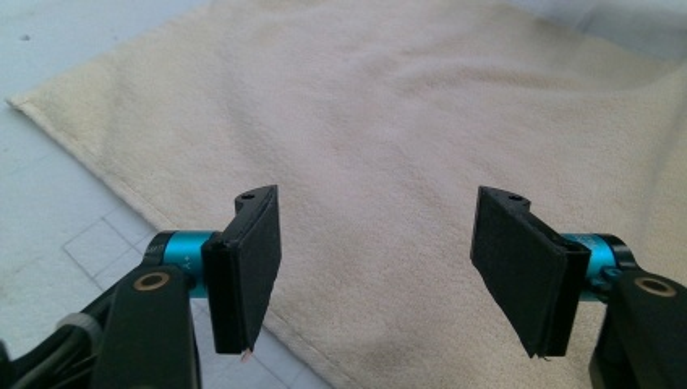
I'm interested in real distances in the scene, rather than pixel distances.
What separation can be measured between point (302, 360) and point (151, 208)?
0.339ft

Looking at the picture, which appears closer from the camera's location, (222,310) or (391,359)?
(222,310)

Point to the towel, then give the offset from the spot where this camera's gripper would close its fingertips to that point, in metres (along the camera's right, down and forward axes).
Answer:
(405, 122), offset (0.030, -0.052, 0.111)

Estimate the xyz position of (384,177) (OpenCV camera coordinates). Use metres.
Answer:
(0.024, -0.009, 0.194)

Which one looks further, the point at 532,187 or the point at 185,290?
the point at 532,187

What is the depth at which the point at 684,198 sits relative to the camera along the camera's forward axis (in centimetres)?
20.4

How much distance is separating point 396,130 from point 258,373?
0.500 ft

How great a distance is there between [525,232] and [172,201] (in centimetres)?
15.8

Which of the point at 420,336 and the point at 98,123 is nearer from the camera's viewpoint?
the point at 420,336

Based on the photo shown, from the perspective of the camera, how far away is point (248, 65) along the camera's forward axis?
0.809 ft

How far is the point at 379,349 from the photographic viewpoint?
5.48 inches

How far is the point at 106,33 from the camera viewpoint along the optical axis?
0.834ft

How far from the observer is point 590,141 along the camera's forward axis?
0.747ft

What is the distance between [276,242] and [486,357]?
0.102 metres

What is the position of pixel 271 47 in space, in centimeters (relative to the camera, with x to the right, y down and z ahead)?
(-5.3, -11.0, 26.5)

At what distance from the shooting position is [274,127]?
21.1 centimetres

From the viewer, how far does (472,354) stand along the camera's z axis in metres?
0.140

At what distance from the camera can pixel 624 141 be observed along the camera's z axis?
231 millimetres
